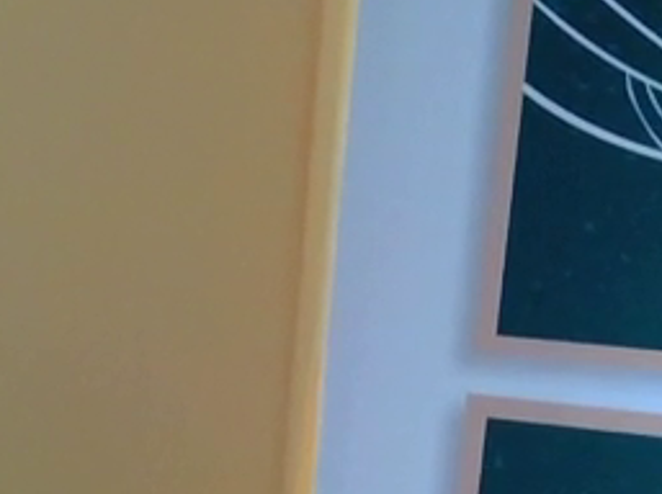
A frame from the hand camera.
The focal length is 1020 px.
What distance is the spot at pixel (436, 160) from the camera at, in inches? 22.0
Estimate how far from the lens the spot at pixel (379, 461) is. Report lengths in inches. 20.9
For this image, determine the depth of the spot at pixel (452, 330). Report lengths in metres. 0.540
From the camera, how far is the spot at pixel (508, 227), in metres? 0.546
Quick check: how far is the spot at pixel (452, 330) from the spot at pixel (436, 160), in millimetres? 91
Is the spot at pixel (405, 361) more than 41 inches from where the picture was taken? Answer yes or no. no
